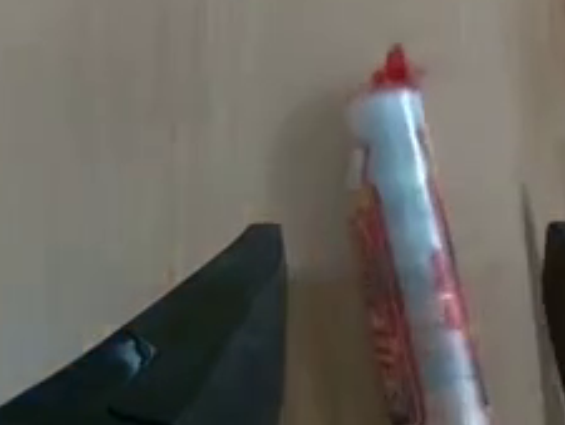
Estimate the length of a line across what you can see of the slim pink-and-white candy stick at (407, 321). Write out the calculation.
Physical size ≈ 1.4 cm
Endpoints: (373, 331), (465, 306)
Size in the image = sqrt((465 - 373)^2 + (331 - 306)^2) = 95 px
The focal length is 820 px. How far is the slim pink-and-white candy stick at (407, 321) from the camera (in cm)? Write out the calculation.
Depth = focal length * physical size / size in the image = 820 * 1.4 / 95 = 12.1 cm
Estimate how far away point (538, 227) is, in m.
0.138
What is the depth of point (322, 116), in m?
0.136
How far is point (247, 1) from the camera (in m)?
0.140
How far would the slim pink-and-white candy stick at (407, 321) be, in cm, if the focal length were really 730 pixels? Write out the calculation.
Depth = focal length * physical size / size in the image = 730 * 1.4 / 95 = 10.8 cm
